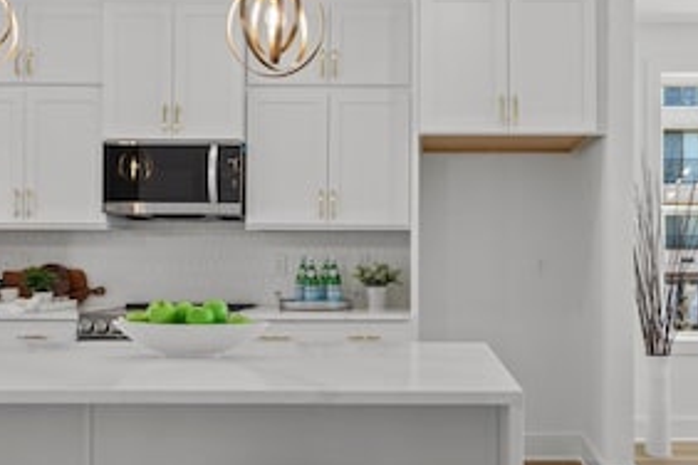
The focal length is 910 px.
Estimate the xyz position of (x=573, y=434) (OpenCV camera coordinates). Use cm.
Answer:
(128, 115, 504)

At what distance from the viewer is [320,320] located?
453 centimetres

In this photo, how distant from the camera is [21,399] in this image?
197 cm

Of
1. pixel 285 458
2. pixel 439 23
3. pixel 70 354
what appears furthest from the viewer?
pixel 439 23

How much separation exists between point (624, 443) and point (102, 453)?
9.51 ft

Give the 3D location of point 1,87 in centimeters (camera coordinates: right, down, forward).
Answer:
(-178, -74, 486)

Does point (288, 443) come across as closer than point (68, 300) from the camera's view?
Yes

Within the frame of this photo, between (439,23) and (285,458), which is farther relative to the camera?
(439,23)

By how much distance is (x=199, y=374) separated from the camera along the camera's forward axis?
2154mm

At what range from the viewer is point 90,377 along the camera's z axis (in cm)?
213

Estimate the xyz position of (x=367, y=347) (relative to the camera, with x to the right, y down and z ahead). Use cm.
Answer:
(6, 37, 288)

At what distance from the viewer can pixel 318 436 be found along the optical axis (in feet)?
7.13

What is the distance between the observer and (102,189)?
4771 mm

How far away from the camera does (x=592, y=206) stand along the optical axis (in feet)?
15.2

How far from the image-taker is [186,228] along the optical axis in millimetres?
5089

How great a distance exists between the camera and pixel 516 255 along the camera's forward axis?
5.07 metres

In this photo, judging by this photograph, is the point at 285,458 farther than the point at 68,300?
No

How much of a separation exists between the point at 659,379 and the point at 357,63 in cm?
247

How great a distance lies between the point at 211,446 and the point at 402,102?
286 centimetres

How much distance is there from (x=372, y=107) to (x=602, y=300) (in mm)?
1536

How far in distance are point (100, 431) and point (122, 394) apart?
33 centimetres

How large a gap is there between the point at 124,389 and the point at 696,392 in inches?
174

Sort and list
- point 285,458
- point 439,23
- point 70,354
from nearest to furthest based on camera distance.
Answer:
point 285,458 < point 70,354 < point 439,23
